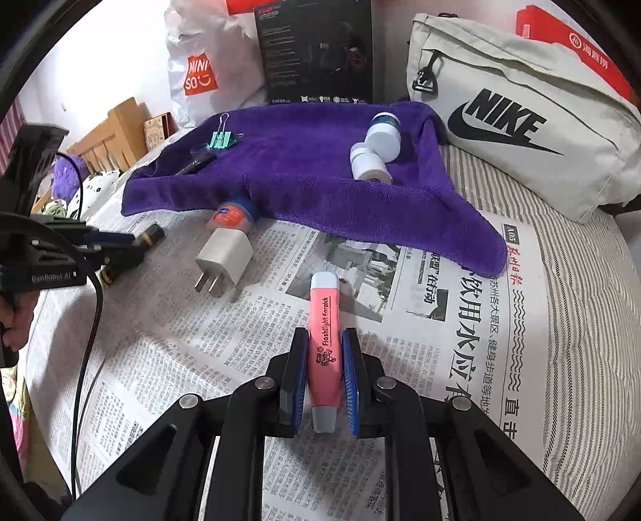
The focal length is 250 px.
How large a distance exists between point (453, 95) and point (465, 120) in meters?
0.03

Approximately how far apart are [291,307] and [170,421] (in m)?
0.10

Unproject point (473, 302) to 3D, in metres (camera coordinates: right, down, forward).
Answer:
(0.091, 0.019, 0.132)

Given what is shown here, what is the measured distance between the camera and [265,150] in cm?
26.6

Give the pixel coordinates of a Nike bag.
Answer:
(520, 132)

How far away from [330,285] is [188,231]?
0.478 feet

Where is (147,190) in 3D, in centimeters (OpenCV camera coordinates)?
(-19.7, -9.1, 21.0)

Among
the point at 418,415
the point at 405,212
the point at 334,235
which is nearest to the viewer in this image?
the point at 418,415

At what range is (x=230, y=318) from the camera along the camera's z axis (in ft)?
0.46

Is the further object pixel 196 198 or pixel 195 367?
pixel 196 198

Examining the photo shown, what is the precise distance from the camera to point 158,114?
607 mm

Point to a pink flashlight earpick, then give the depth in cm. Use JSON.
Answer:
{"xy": [325, 340], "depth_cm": 11.4}

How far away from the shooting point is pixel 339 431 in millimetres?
97

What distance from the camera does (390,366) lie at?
0.379ft

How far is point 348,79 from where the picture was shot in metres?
0.32

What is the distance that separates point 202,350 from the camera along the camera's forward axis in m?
0.13

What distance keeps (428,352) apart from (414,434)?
7.1 centimetres

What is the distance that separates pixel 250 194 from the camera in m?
0.18

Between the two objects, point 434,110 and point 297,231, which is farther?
point 434,110
